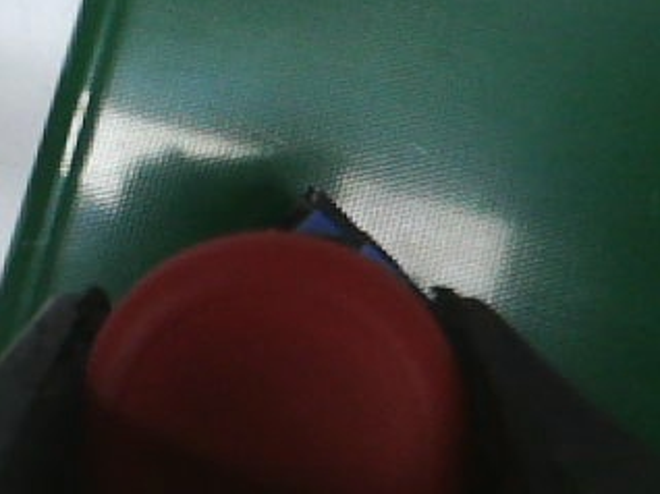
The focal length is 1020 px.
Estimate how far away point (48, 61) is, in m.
0.257
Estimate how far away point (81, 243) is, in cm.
18.6
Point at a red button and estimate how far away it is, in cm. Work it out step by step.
Location: (275, 422)
Opposite edges: (86, 440), (463, 440)
Size in pixels = 463 - 86 = 377 px
Actual size ≈ 3.5 cm
Depth = focal length × actual size / size in pixels = 1020 × 3.5 / 377 = 9.5 cm
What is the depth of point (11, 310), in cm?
18.7
